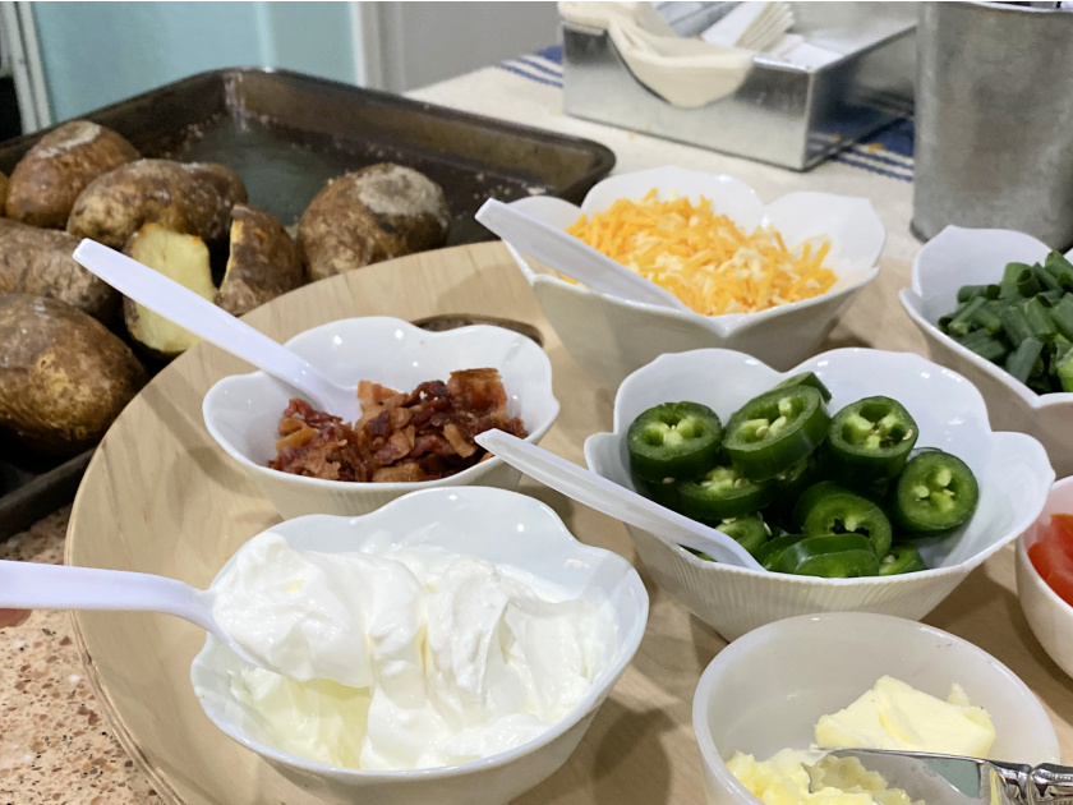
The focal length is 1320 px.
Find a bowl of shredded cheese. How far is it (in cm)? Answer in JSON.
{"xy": [704, 268], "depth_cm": 50.5}
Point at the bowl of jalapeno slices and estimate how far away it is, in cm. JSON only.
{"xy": [820, 482], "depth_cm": 41.8}
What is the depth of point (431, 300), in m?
0.56
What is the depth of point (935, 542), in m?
0.42
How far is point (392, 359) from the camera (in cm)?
49.5
